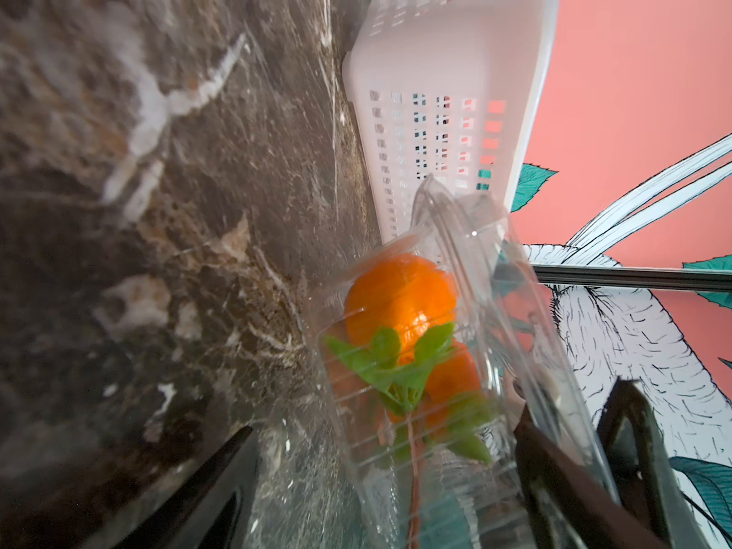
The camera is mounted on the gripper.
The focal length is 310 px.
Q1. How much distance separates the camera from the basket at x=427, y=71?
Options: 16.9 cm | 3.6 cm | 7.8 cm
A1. 16.9 cm

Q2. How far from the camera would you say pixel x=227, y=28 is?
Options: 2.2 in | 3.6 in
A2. 3.6 in

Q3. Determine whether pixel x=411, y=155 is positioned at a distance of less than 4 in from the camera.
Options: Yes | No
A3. No

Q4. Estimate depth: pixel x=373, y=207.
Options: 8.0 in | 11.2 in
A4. 11.2 in

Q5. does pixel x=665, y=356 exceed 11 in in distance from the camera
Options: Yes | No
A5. Yes

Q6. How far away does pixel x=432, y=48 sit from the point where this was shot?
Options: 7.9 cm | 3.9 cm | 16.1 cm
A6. 16.1 cm

